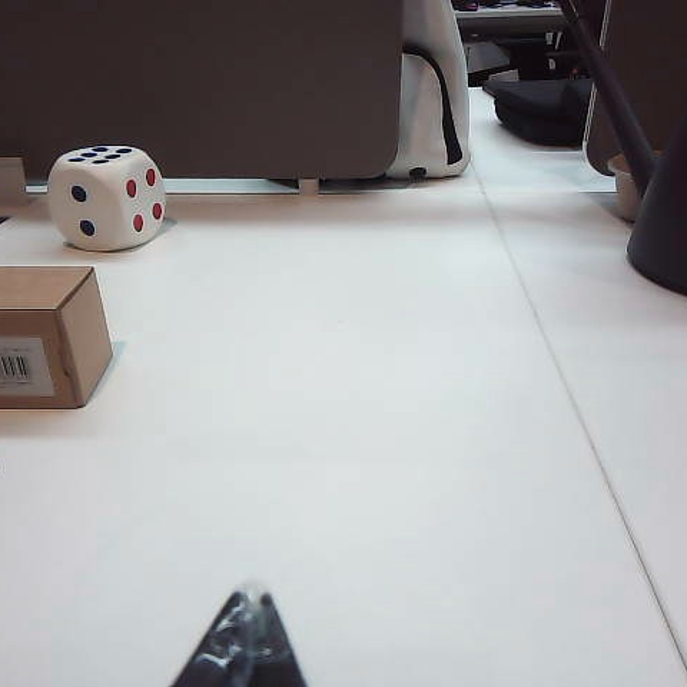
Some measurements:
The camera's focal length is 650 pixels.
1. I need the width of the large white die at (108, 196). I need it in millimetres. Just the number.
106
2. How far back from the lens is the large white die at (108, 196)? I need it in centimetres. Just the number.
58.7
